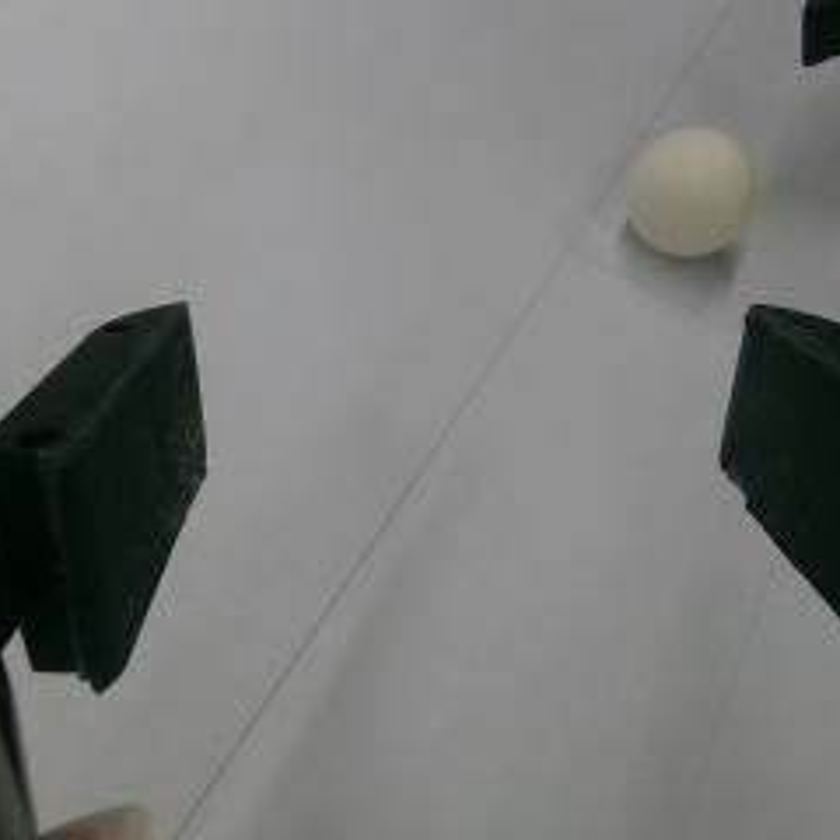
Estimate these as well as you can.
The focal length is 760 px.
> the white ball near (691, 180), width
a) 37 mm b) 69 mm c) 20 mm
a
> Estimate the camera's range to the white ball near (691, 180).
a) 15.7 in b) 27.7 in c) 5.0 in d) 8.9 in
d
